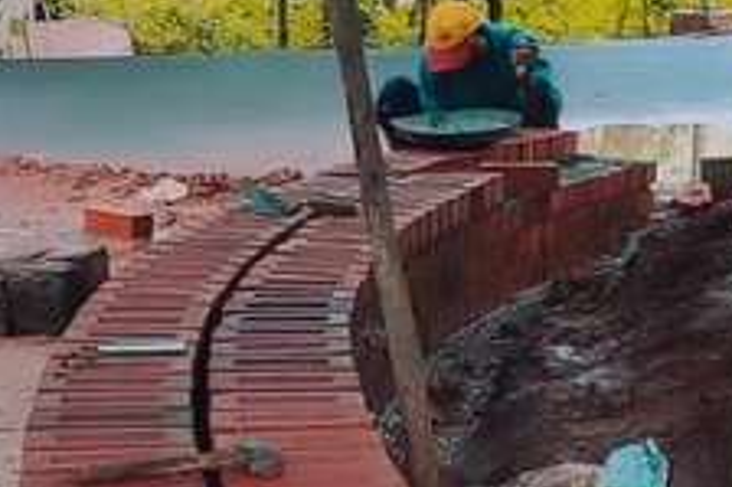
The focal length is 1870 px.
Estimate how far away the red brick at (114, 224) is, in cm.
756.6
